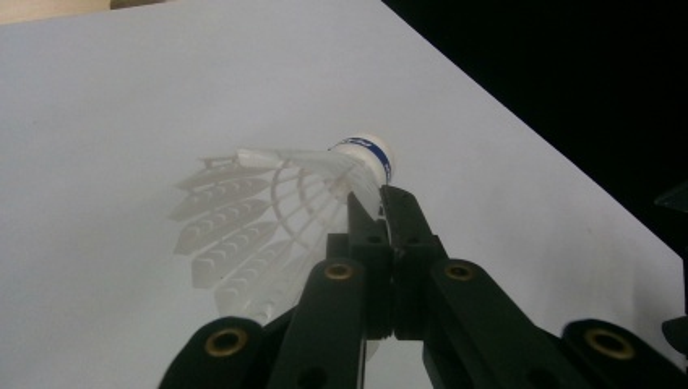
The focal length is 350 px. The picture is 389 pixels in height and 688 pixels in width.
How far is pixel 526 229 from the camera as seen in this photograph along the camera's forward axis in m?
0.30

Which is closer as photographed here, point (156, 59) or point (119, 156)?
point (119, 156)

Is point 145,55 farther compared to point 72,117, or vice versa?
point 145,55

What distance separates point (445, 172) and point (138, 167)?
22.4cm

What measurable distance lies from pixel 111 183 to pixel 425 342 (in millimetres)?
181

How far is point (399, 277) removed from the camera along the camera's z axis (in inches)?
3.13

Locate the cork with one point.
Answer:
[369,153]

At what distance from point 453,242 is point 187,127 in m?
0.20

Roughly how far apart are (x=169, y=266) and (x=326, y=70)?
0.686 feet

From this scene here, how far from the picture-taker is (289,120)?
0.848ft

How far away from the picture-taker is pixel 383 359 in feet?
0.63

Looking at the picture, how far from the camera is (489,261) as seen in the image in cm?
26.2

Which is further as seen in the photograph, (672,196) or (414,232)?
(672,196)

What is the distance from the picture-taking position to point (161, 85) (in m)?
0.23

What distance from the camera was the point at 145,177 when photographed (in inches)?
7.62

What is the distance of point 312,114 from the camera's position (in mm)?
272

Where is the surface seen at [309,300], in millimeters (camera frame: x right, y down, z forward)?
(-7, 20, 65)

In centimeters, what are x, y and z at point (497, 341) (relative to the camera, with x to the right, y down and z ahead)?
(2.3, 2.2, 5.3)
